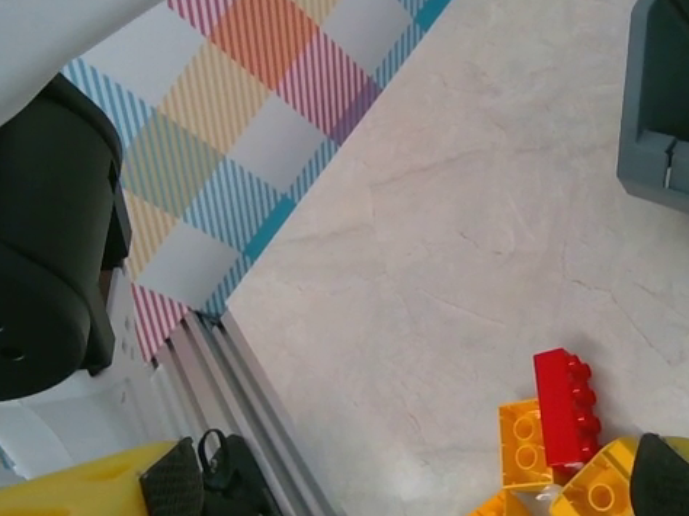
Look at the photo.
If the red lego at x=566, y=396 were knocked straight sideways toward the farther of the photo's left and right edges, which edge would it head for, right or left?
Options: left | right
left
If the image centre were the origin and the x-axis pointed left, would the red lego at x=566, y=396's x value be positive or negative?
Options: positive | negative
negative
